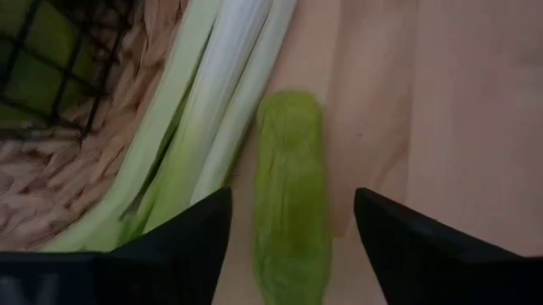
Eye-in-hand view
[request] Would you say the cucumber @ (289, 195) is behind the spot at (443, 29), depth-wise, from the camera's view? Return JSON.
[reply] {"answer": false}
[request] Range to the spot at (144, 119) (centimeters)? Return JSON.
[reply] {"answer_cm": 15.3}
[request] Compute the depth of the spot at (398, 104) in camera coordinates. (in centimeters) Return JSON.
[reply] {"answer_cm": 16.9}
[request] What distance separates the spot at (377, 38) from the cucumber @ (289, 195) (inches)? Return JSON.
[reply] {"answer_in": 4.6}
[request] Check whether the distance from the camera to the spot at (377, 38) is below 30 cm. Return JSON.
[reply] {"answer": true}
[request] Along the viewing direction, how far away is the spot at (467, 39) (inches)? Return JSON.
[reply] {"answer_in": 6.7}
